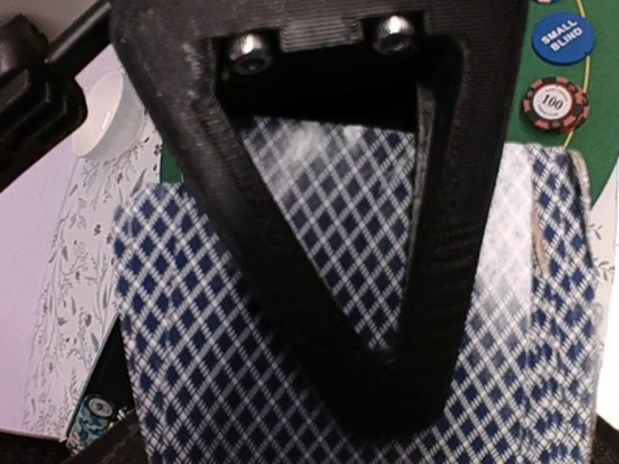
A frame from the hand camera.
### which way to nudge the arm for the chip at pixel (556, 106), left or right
I'd say right.

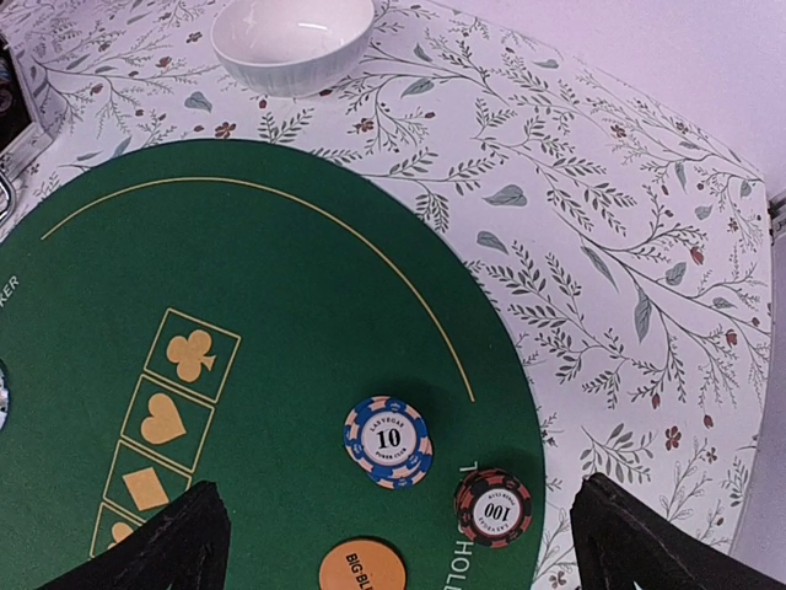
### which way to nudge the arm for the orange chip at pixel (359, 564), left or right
I'd say left.

